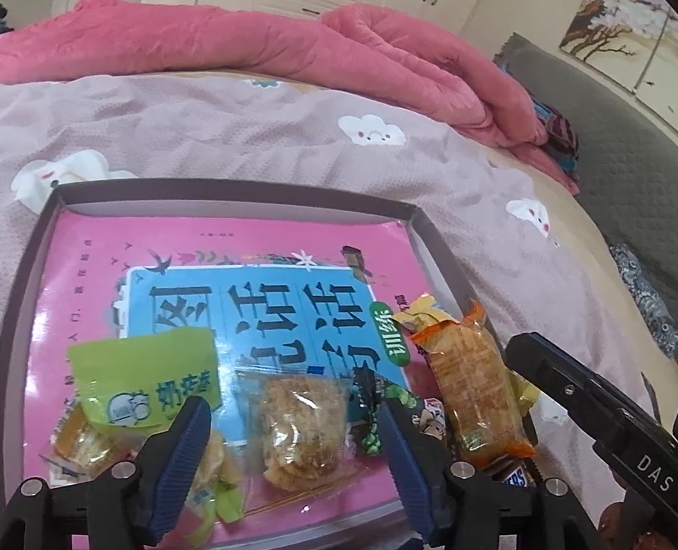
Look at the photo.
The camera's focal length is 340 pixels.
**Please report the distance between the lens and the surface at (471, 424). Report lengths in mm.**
169 millimeters

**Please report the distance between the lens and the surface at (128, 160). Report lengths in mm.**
243 millimeters

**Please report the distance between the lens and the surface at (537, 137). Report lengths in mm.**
1090 millimeters

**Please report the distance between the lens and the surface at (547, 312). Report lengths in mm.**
333 millimeters

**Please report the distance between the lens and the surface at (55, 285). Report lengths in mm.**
148 millimeters

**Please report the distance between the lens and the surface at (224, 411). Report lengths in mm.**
151 millimeters

